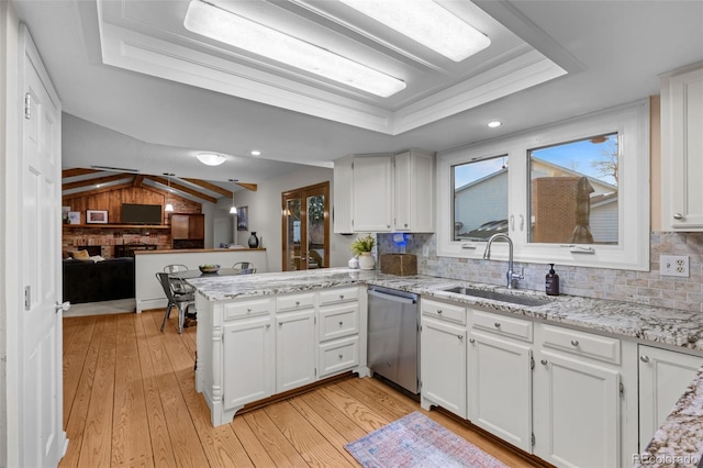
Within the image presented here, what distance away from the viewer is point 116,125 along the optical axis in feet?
8.14

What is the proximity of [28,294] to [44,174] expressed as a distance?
0.63 meters

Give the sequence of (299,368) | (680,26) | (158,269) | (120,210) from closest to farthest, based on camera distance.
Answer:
1. (680,26)
2. (299,368)
3. (158,269)
4. (120,210)

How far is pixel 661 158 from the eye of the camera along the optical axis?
66.1 inches

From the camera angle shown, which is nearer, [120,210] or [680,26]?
[680,26]

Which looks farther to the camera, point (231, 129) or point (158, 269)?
point (158, 269)

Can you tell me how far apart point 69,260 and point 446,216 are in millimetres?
6915

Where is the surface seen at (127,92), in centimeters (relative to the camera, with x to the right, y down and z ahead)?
(-130, -82, 193)

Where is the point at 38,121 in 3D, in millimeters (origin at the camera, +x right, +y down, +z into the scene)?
(-1410, -508, 1503)

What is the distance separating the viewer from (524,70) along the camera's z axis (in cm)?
184

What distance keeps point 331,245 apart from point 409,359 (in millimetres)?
2428

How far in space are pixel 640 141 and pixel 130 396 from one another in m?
4.06

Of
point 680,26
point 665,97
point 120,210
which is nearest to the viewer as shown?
point 680,26

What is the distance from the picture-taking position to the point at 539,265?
2496 millimetres

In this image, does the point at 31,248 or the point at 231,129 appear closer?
the point at 31,248

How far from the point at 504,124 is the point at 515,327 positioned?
145 cm

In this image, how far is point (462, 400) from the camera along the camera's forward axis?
2.24 metres

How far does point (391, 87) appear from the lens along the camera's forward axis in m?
2.22

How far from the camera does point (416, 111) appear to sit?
249 cm

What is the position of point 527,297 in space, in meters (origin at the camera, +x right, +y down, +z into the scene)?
(1.22, 0.44, 2.31)

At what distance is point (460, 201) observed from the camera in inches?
123

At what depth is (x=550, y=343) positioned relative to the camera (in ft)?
5.91

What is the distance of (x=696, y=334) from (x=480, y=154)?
1.90 meters
